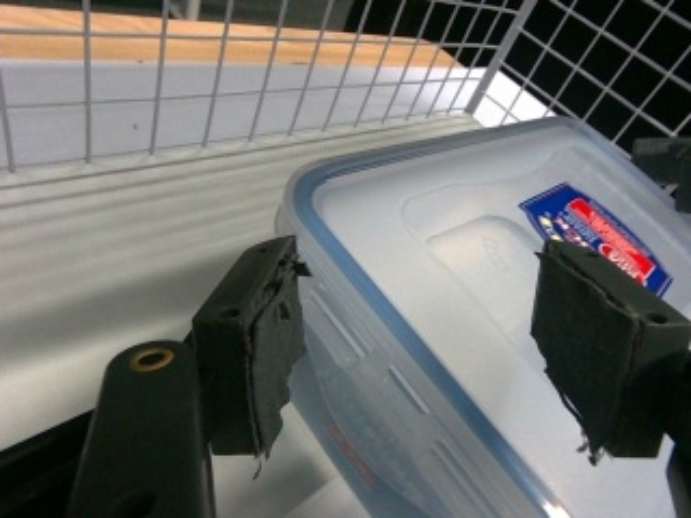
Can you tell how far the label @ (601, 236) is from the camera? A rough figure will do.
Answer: 20 centimeters
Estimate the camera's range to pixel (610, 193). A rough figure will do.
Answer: 22 centimeters
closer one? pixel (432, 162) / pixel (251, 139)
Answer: pixel (432, 162)
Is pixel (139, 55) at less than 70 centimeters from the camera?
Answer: yes
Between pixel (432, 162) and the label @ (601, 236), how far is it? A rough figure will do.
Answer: 8 centimeters
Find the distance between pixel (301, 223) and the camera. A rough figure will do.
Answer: 12 centimeters
